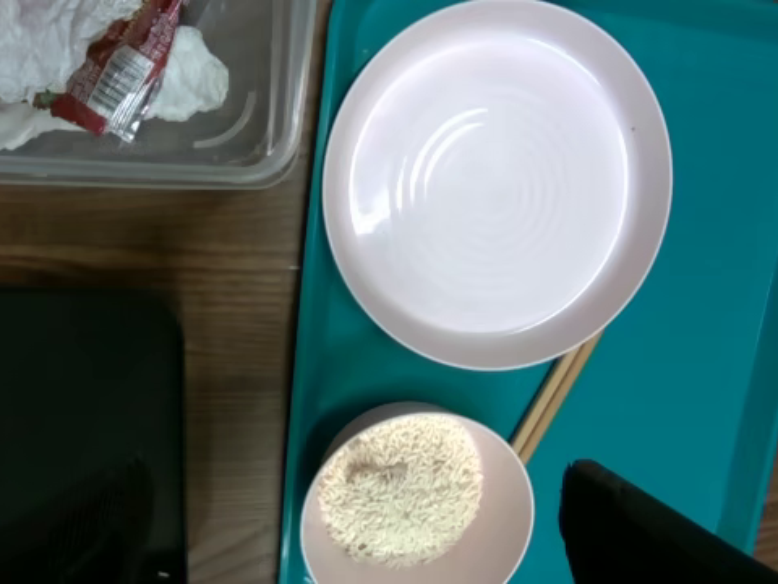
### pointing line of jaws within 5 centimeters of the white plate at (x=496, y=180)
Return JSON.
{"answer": false}

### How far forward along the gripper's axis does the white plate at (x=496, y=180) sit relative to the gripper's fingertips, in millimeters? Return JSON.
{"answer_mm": 209}

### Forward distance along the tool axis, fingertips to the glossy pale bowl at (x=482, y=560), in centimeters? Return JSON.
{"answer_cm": 12.4}

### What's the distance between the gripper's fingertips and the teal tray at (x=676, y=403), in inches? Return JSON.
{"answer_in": 12.1}

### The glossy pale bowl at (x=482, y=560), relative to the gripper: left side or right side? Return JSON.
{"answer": "right"}

